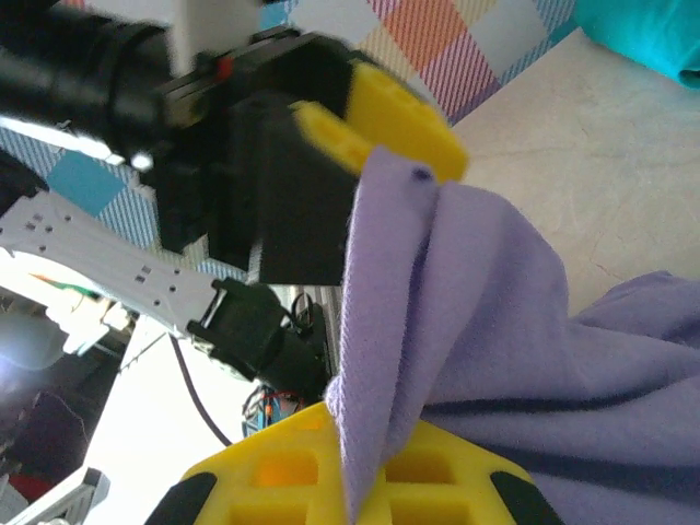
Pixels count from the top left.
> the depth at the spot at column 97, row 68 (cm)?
Around 15.6 cm.
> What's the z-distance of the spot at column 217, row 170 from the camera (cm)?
Estimated at 14.0 cm.
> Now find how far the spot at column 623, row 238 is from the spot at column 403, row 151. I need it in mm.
approx 245 mm
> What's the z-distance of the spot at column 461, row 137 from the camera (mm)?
It's 576 mm away.
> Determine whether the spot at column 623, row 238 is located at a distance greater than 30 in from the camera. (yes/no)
No
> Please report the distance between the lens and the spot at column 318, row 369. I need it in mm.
Maybe 467 mm.
